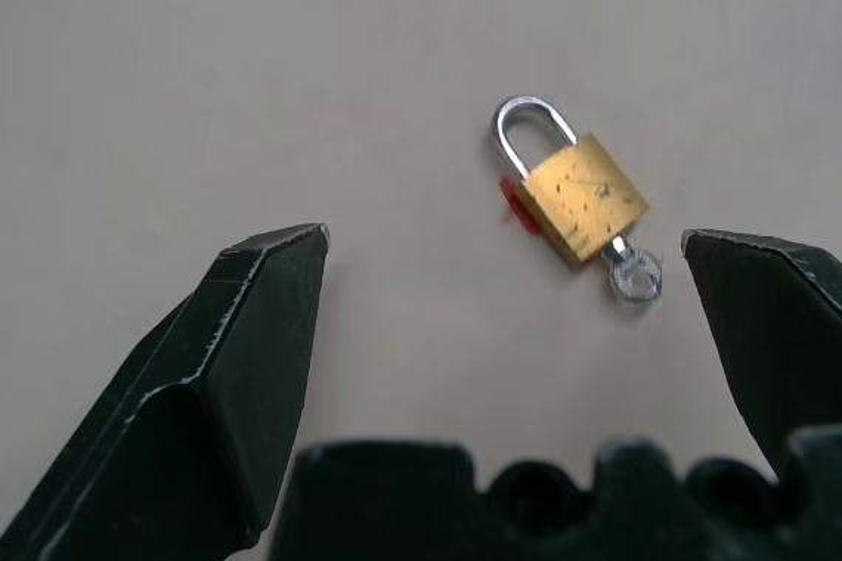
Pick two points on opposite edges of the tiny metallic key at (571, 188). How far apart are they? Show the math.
Real size ≈ 5.6 cm
Opposite edges: (503, 103), (658, 295)
Size in pixels = √((658 − 503)² + (295 − 103)²) = 247 px
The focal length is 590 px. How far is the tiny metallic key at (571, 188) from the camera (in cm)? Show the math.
Distance = focal length × real size ÷ size in pixels = 590 × 5.6 ÷ 247 = 13.4 cm
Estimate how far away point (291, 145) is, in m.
0.127
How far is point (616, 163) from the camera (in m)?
0.141
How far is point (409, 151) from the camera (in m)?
0.133
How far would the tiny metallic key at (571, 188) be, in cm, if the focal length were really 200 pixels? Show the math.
Distance = focal length × real size ÷ size in pixels = 200 × 5.6 ÷ 247 = 4.5 cm
